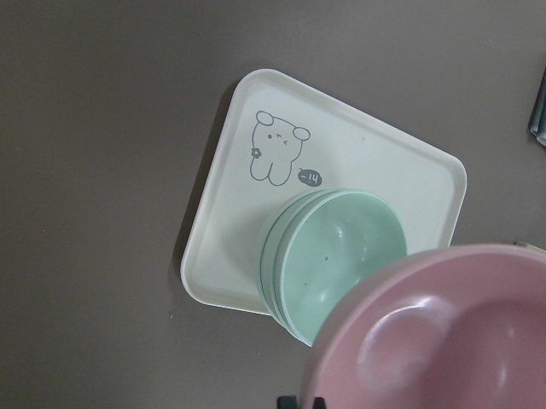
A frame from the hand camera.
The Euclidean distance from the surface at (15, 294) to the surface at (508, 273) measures 33.3 cm.
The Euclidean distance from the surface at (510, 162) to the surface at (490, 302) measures 39.2 cm.
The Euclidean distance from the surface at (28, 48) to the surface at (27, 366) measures 24.6 cm.
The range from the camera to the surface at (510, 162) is 52.3 cm.
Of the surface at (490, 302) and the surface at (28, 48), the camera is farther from the surface at (28, 48).
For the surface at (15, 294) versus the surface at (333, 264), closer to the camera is the surface at (15, 294).
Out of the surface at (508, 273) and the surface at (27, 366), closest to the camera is the surface at (508, 273).
